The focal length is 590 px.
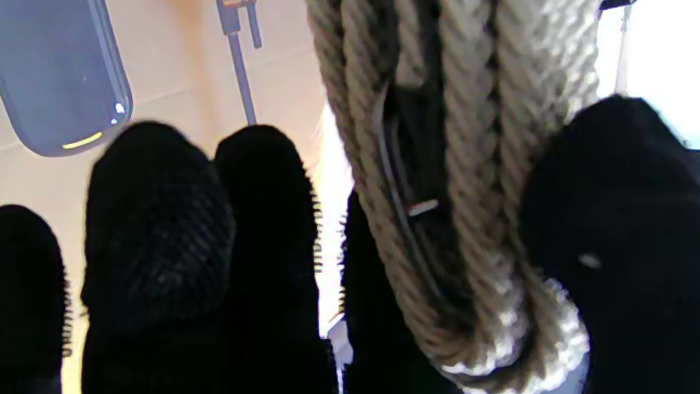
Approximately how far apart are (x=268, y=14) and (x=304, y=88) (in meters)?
0.073

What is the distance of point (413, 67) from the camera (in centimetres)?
9.2

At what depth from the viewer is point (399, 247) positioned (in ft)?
0.316

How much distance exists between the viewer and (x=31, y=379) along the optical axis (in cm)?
8.6

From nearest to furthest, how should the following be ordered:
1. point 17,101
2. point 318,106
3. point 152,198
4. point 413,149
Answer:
1. point 152,198
2. point 413,149
3. point 17,101
4. point 318,106

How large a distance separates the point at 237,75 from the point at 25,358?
0.412 m

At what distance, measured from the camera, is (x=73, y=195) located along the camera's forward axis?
347 millimetres

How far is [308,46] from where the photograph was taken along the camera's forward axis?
1.808 feet

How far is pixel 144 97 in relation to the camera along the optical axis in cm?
39.8

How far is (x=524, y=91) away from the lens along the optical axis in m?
0.087

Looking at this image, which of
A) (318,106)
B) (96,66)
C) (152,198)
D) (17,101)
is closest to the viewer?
(152,198)

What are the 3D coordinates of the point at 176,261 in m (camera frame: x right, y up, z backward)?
(-0.022, -0.008, -0.072)

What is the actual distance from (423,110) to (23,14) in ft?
1.036

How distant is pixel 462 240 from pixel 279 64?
1.470ft

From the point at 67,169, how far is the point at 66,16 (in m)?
0.091

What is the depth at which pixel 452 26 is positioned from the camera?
3.42 inches

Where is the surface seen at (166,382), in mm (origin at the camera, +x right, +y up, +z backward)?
(-25, -25, -76)

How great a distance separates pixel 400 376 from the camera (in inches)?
4.53

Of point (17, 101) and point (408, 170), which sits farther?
point (17, 101)

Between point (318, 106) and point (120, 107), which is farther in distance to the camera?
point (318, 106)

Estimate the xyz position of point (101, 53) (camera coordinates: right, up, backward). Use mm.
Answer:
(-158, 91, -365)

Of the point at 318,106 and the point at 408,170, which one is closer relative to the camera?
the point at 408,170

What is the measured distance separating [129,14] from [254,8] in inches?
5.03
